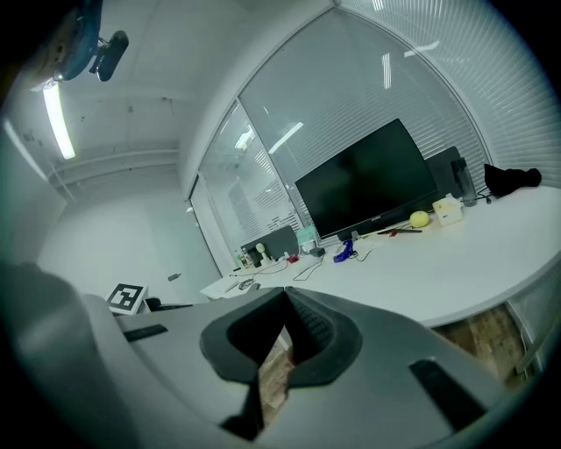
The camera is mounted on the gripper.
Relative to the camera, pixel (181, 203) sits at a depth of 2.24 m.
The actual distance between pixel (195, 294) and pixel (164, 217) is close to 1.47 m.
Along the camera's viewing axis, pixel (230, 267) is 1.88 m out.
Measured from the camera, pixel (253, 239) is 1.35 m away.
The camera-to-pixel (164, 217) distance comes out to 1.93 m.
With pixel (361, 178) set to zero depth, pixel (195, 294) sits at 1.30 m.
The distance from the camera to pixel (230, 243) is 1.67 m.
